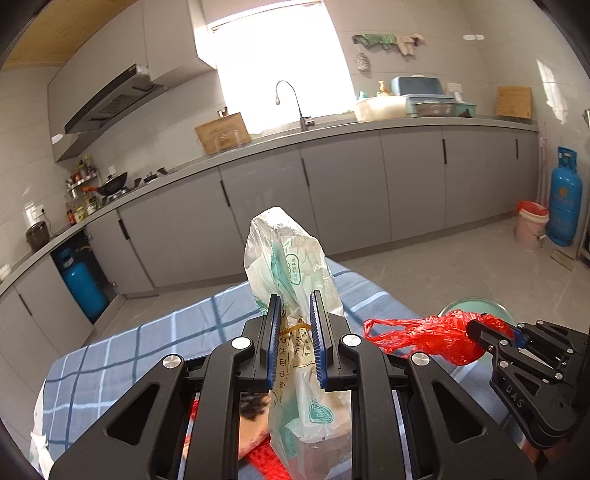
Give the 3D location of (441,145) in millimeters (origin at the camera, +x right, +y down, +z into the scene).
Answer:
(848, -547, 1001)

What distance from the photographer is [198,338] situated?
374 mm

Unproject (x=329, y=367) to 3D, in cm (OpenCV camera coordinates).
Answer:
(1.2, 4.1, 6.7)

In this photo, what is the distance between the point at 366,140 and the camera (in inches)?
40.41

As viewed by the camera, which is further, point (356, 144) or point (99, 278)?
point (99, 278)

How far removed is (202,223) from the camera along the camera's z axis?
123.3 cm

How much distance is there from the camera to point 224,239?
4.188 feet

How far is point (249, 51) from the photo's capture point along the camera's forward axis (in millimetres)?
1225

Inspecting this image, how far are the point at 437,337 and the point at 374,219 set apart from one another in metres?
1.134

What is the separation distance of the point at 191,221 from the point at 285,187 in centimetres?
57.6

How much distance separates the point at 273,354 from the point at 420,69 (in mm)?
2100

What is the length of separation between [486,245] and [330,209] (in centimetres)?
105.4

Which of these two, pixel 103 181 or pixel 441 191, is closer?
pixel 441 191

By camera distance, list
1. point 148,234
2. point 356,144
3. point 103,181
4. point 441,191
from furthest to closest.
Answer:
point 103,181 → point 148,234 → point 441,191 → point 356,144

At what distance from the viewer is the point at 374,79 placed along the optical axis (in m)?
1.304

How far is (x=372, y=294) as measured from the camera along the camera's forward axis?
0.383 meters

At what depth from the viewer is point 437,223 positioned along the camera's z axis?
1218 mm

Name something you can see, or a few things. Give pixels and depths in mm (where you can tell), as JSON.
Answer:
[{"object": "blue gas cylinder", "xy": [564, 199]}, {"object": "red bag", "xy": [416, 337], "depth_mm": 164}]
